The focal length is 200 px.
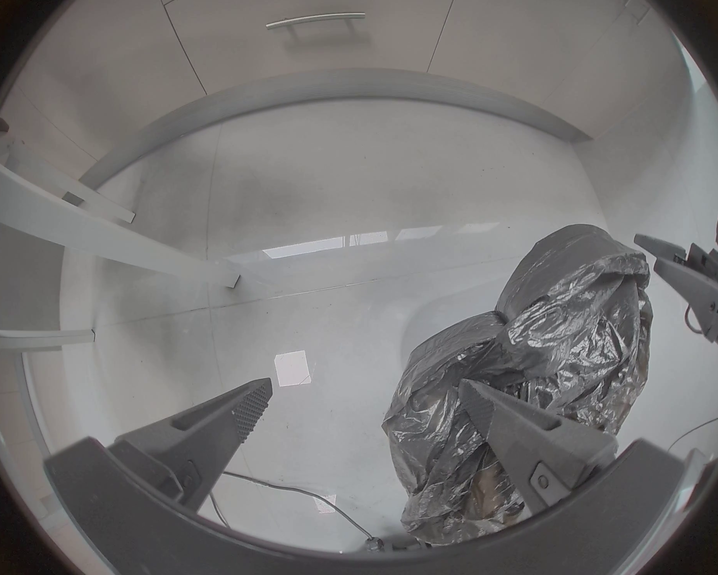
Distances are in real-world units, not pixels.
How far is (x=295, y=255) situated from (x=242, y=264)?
0.098 meters

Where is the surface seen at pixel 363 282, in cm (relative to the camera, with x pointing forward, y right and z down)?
(32.9, 0.7, -0.8)

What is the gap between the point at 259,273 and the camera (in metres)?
0.319

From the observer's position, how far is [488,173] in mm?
381

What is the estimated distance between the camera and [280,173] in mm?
345

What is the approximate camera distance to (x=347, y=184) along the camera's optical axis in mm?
350

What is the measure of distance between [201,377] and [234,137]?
51.2 cm

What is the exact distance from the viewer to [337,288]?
0.325 m

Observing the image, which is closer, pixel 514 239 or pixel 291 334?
pixel 291 334

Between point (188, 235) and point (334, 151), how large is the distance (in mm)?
338

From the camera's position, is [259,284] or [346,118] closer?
[259,284]

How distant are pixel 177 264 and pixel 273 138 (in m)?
0.347

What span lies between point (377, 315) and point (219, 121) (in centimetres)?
61.1

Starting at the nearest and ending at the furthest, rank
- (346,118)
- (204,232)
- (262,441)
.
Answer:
1. (262,441)
2. (204,232)
3. (346,118)

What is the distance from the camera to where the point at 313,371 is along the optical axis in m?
0.303

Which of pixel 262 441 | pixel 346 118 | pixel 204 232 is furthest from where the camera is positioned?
pixel 346 118

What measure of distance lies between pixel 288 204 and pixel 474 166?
16.46 inches

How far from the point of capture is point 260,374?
29.7 cm

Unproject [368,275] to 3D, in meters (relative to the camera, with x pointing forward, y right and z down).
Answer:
(0.331, 0.016, -0.021)

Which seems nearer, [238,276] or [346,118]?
[238,276]

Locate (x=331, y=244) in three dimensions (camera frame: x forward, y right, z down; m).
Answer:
(0.334, -0.046, -0.073)

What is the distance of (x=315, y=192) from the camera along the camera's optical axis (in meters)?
0.344

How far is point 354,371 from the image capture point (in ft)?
1.010
